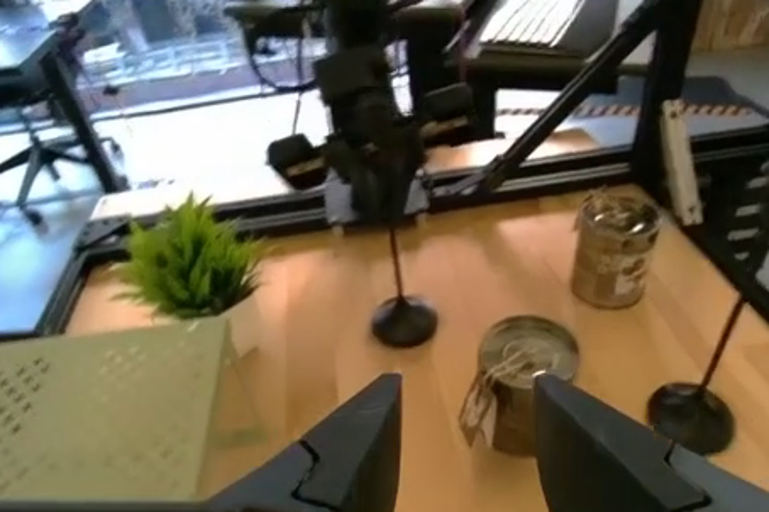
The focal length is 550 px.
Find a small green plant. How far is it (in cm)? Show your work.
Position in the image: (190, 273)
Endpoints: (129, 242), (256, 273)
Size in pixels = √((256 − 129)² + (273 − 242)²) = 131 px
True size ≈ 10.8 cm
Distance from the camera = focal length × true size / size in pixels = 550 × 10.8 / 131 = 45.3 cm
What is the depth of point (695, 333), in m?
0.534
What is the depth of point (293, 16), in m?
0.998
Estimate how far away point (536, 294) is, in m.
0.592
